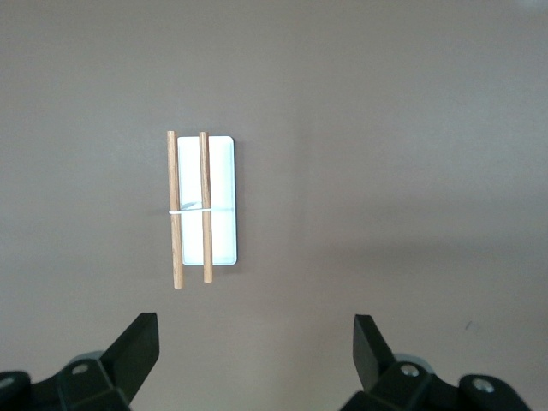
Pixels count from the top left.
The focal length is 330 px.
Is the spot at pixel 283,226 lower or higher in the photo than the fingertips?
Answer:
higher
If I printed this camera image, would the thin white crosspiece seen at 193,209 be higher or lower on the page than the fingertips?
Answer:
higher
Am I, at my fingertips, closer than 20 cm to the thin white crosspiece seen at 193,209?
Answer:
no
